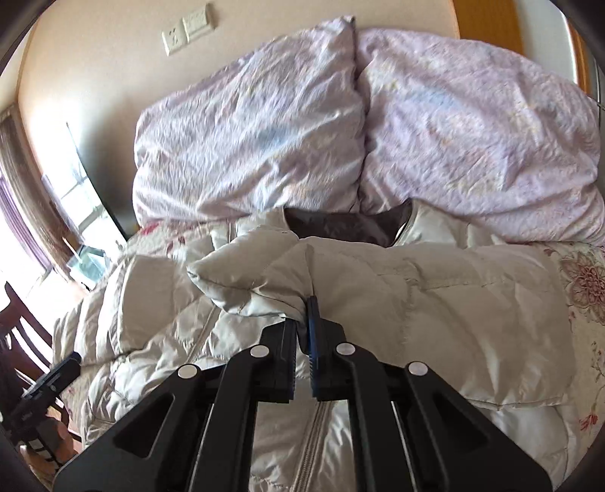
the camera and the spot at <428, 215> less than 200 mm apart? no
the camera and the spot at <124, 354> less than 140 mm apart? no
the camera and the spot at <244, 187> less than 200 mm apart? no
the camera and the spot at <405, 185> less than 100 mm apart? no
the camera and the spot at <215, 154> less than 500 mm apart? yes
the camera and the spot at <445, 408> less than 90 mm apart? yes
